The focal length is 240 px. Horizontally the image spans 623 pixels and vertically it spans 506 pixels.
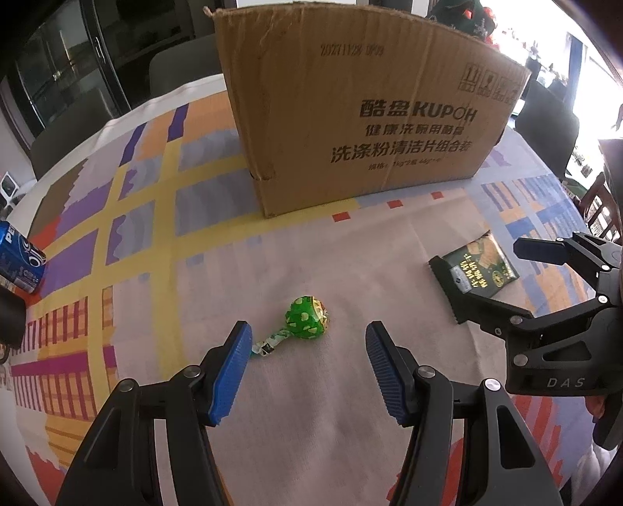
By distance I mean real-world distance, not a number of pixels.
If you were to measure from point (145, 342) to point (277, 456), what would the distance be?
0.12m

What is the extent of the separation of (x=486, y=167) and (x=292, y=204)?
252mm

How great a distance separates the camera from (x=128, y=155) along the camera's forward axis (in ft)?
0.84

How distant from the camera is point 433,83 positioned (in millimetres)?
97

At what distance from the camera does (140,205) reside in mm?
202

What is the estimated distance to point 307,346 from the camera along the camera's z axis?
14.1cm

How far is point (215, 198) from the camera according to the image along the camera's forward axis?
198mm

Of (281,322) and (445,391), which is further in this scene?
(281,322)

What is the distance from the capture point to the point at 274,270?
0.541 feet

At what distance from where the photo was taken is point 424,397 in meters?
0.06

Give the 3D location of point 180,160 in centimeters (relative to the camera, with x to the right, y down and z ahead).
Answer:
(-14.9, -12.1, 23.0)

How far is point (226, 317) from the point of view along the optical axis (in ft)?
0.49

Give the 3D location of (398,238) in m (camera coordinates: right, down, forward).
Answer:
(0.069, -0.020, 0.174)

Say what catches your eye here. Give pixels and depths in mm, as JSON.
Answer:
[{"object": "green-wrapped lollipop", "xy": [305, 321], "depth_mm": 128}, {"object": "large cardboard box", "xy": [358, 105], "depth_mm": 109}]

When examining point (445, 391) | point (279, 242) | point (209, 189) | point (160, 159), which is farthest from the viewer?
point (160, 159)

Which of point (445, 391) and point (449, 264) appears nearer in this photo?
point (445, 391)

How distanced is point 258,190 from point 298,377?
0.12 metres

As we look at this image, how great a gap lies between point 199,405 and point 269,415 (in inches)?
3.01
